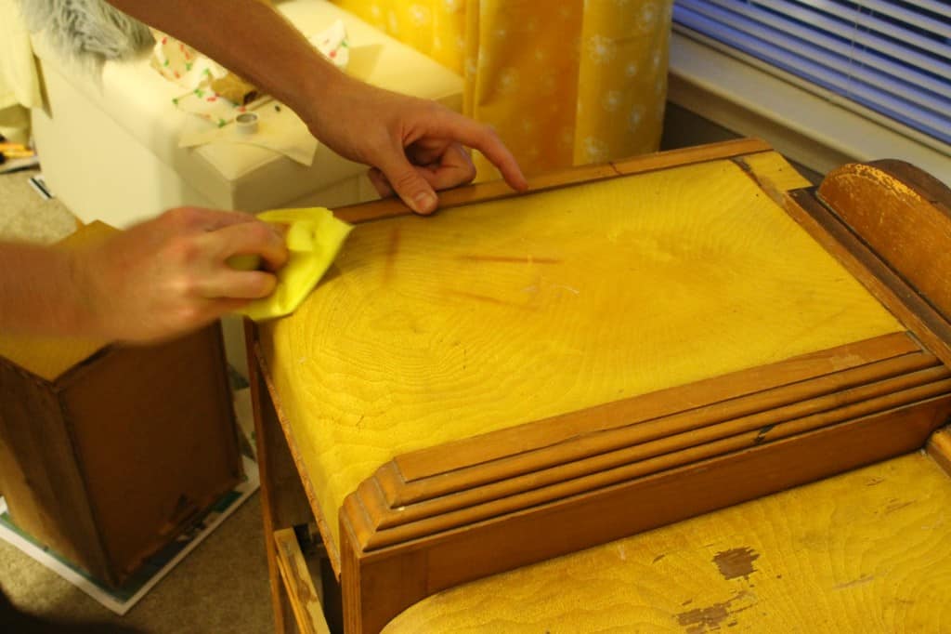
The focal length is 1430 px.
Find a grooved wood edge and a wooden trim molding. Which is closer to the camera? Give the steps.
Grooved wood edge: at (657, 404), depth ~ 93.6 cm
Wooden trim molding: at (558, 177), depth ~ 116.2 cm
Comparison: 93.6 < 116.2
Closer to the camera: grooved wood edge
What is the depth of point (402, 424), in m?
0.930
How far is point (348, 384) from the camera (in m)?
0.961
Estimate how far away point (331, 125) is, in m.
1.199
